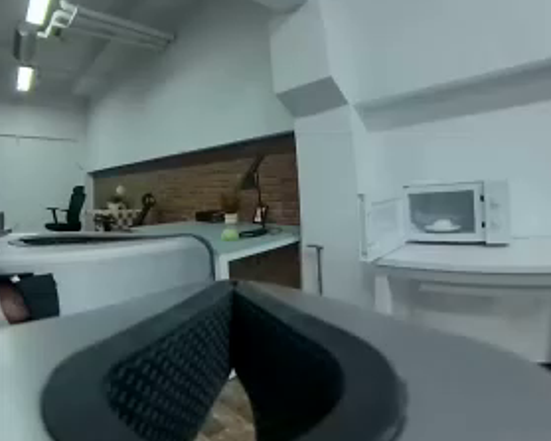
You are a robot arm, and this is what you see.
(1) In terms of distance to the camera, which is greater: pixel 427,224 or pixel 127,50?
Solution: pixel 127,50
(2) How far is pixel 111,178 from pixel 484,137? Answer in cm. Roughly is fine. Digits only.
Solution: 510
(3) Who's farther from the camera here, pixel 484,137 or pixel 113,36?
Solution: pixel 113,36
